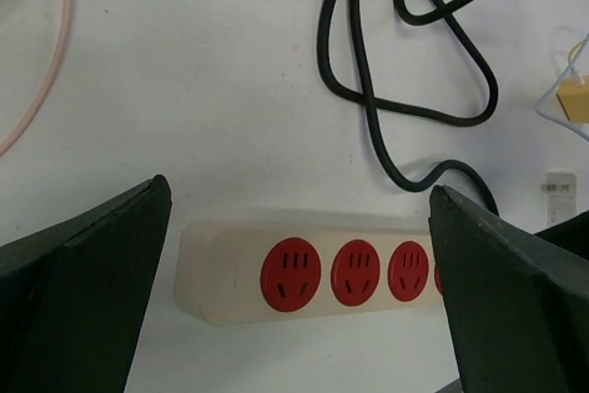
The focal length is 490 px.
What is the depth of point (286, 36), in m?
0.286
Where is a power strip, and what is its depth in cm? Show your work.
Pixel: (246, 272)
Endpoints: (308, 226), (308, 317)
Apparent size = 317 - 226 = 91 px
Actual size ≈ 4.7 cm
Depth = focal length × actual size / apparent size = 490 × 4.7 / 91 = 25.3 cm
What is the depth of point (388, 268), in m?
0.292
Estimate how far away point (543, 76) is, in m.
0.482
